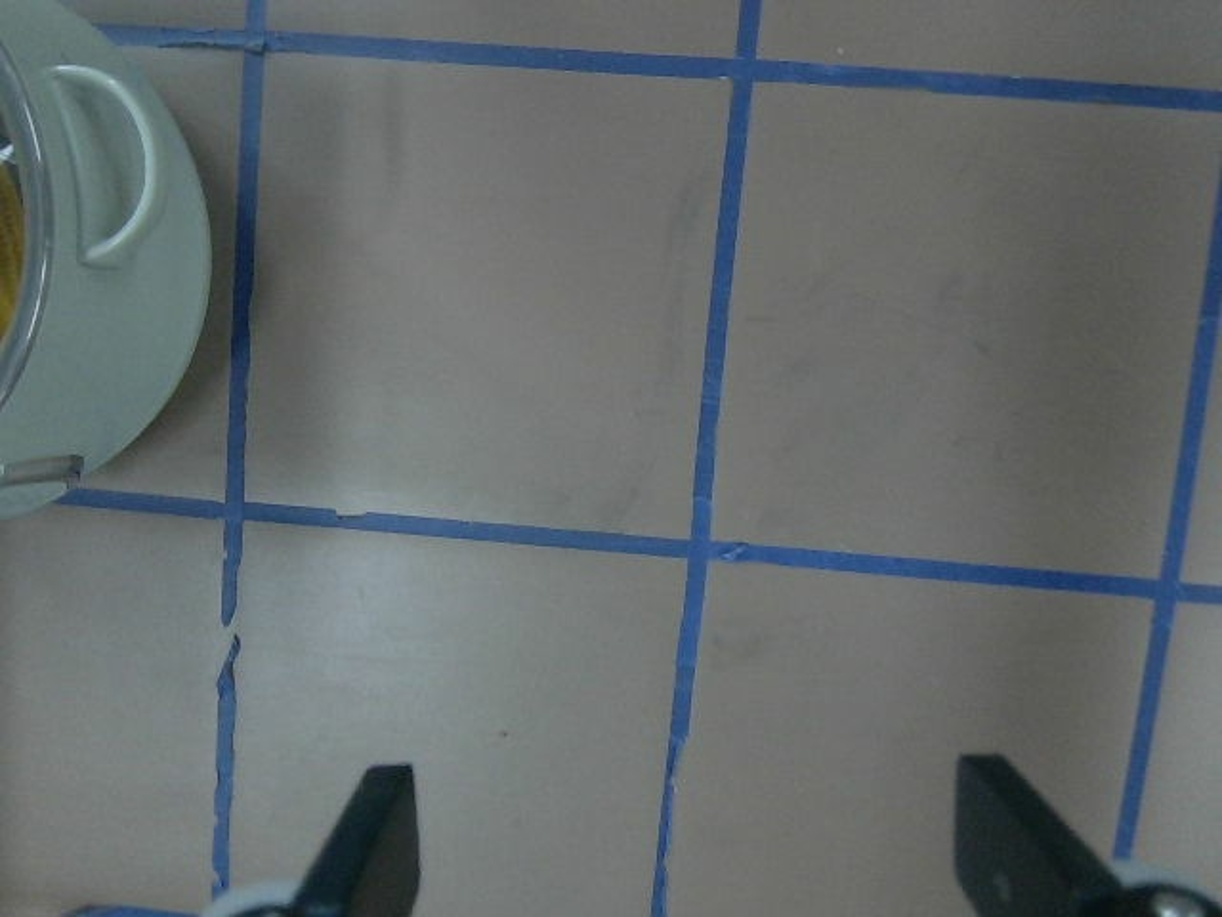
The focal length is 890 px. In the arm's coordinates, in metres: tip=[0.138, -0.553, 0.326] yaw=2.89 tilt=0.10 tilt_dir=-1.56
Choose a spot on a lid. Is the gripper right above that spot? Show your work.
Lid: at (23, 176)
Spot straight below the gripper: (660, 566)
Gap right in the picture ≈ -0.236 m
Gap up in the picture ≈ 0.170 m
Picture right, in the arm's axes = (cos(yaw), sin(yaw)) = (cos(2.89), sin(2.89)) = (-0.969, 0.249)
Picture up, in the arm's axes = (-sin(yaw), cos(yaw)) = (-0.249, -0.969)
Move = gap right × picture right + gap up × picture up = -0.236 × (-0.969, 0.249) + 0.170 × (-0.249, -0.969) = (0.186, -0.223) m
Target = tip + move = (0.138, -0.553) + (0.186, -0.223) = (0.324, -0.776) m
Length of the move = √(0.186² + (-0.223)²) = 0.290 m
Lined up (within 0.02 m)? 0.290 ≥ 0.02, so no
